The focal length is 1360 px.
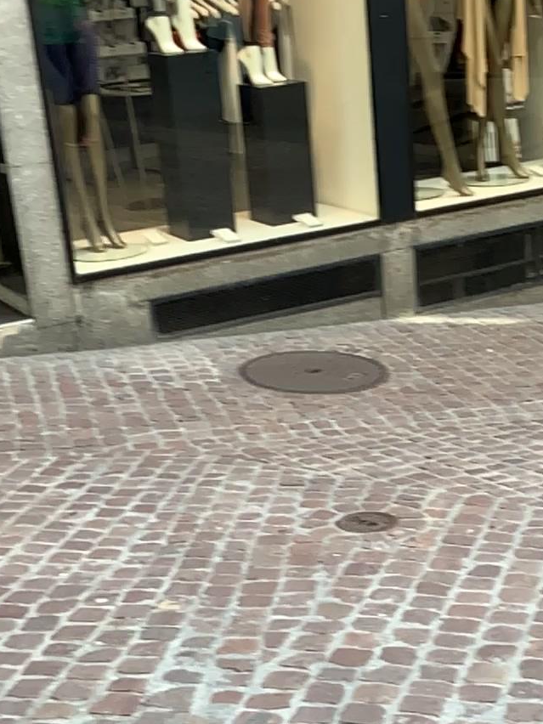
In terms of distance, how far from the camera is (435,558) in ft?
12.5

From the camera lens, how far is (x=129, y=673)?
312cm

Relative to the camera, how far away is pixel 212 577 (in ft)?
12.2

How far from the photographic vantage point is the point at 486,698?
2929 millimetres

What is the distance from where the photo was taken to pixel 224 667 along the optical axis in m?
3.14

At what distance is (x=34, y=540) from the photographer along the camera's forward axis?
408 centimetres
